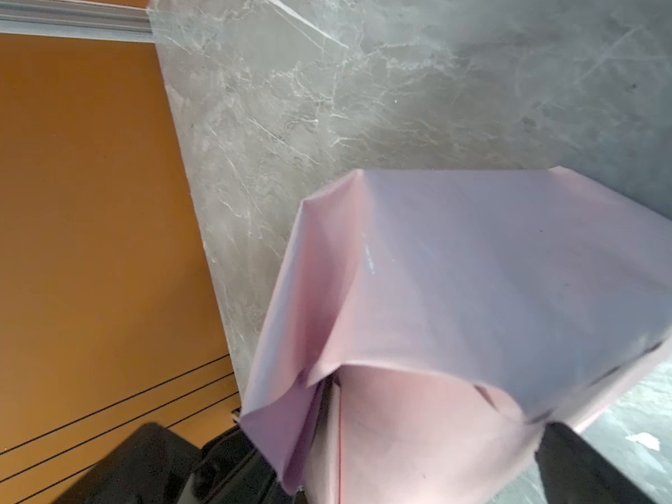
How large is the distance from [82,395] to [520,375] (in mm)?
742

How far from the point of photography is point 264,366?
0.357 feet

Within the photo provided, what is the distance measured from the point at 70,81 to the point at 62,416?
514mm

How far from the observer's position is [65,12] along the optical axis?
64.5cm

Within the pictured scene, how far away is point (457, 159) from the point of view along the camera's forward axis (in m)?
0.231

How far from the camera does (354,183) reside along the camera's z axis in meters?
0.123

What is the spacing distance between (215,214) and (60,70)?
362mm

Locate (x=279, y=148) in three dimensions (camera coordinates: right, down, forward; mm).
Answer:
(-59, -105, 403)

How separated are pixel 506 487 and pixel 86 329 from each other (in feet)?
2.147

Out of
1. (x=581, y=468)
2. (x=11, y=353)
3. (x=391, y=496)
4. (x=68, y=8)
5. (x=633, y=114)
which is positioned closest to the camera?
(x=581, y=468)

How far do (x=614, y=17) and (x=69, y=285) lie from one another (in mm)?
752

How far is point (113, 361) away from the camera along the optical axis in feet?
2.205

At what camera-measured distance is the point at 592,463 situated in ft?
0.254

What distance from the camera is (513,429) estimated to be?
0.089 m

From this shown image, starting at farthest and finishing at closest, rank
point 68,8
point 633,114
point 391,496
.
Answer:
point 68,8
point 633,114
point 391,496

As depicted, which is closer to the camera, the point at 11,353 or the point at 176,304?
the point at 11,353

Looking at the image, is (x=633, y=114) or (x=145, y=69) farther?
(x=145, y=69)

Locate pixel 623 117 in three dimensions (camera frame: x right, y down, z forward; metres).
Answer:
(0.126, -0.055, 0.157)

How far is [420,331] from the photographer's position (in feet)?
0.311

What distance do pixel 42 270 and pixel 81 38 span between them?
1.255ft

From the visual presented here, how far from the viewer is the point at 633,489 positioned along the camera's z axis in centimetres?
7.1

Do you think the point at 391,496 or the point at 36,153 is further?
the point at 36,153

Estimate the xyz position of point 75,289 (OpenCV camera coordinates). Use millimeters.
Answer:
(-422, 55, 648)
